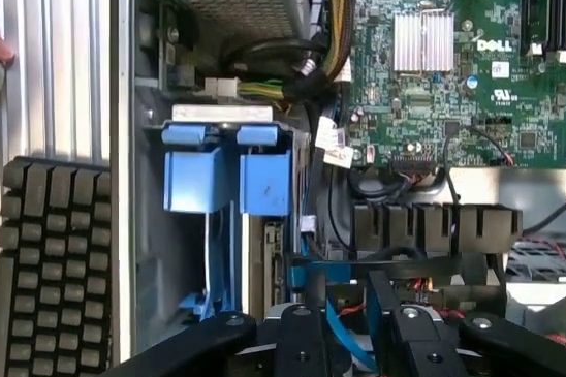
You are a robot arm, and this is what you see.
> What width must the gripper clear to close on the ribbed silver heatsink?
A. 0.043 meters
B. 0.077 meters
A
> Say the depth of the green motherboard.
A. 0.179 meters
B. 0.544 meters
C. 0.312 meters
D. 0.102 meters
C
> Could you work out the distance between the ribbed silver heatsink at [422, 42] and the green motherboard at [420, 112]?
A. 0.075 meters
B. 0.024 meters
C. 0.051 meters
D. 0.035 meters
C
